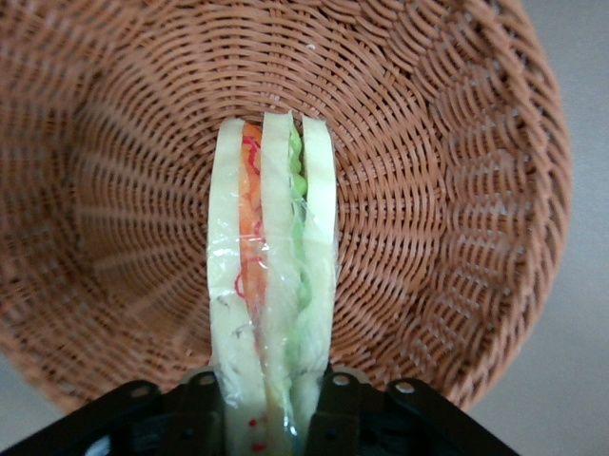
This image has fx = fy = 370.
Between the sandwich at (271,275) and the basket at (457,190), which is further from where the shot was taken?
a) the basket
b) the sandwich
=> a) the basket
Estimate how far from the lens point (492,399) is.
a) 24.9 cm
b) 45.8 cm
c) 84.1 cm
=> a) 24.9 cm
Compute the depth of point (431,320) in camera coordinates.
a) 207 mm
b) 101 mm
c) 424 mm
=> a) 207 mm
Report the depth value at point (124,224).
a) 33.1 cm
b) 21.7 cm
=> b) 21.7 cm
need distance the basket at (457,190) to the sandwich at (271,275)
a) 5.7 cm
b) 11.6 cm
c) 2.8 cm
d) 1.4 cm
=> b) 11.6 cm
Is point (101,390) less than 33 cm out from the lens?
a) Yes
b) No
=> a) Yes
